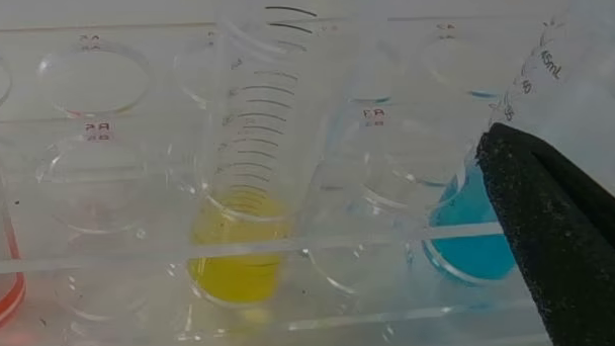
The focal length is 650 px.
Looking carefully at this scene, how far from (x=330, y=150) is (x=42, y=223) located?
0.118 metres

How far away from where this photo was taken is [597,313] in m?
0.094

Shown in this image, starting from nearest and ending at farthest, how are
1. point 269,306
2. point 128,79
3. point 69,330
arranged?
1. point 69,330
2. point 269,306
3. point 128,79

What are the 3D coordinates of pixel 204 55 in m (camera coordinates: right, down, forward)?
(-0.049, -0.055, 0.303)

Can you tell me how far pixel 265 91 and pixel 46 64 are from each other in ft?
0.326

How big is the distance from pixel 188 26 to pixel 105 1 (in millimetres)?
45

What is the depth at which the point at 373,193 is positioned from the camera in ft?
0.857

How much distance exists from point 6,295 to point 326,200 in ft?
0.407

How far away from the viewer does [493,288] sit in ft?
0.803

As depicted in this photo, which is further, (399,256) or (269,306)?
(399,256)

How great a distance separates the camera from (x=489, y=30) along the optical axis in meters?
0.360

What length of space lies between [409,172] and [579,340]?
7.00 inches

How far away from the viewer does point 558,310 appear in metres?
0.103

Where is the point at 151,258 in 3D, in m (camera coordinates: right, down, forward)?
(-0.052, 0.029, 0.212)

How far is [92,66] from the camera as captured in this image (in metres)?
0.283

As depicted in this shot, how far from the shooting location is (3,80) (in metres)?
0.265

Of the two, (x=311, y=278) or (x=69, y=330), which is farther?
(x=311, y=278)

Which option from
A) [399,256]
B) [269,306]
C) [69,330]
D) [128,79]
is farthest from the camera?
[128,79]

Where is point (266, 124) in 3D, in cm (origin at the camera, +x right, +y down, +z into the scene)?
(-1.7, -1.9, 26.3)

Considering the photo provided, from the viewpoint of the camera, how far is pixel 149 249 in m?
0.215

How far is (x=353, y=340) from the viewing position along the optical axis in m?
0.222

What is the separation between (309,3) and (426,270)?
15.9 cm
